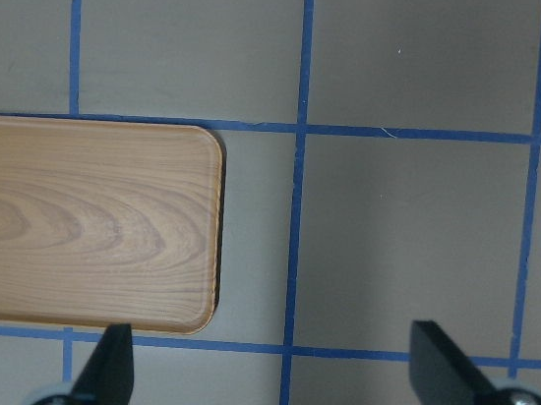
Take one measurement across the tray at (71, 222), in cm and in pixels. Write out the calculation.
True span ≈ 22.4 cm
Edge pixels: (70, 323), (80, 121)
Apparent span = √((80 - 70)² + (323 - 121)²) = 202 px
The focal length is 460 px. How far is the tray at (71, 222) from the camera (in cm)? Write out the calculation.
Distance = focal length · true span / apparent span = 460 · 22.4 / 202 = 51.0 cm
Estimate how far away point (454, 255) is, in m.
0.487
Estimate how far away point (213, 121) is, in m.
0.487
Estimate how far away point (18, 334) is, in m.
0.510
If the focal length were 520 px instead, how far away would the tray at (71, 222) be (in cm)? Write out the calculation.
Distance = focal length · true span / apparent span = 520 · 22.4 / 202 = 57.7 cm
